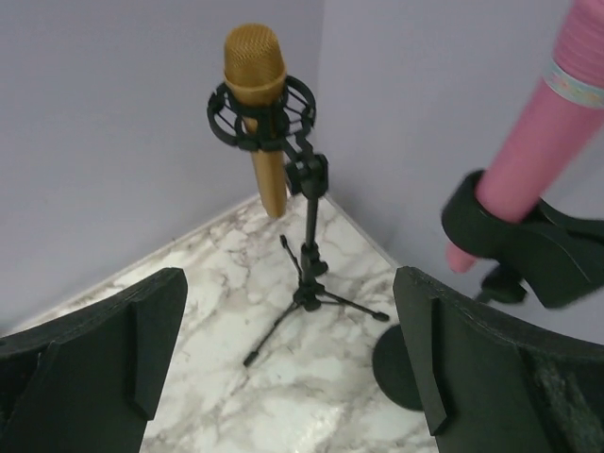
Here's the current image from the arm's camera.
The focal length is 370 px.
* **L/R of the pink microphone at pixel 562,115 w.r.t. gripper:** right
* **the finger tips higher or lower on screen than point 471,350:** higher
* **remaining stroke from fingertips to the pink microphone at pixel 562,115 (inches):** 2.4
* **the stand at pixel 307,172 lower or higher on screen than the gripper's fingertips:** higher
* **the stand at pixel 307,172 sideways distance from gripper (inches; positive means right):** +0.4
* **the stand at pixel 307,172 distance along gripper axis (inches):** 5.2
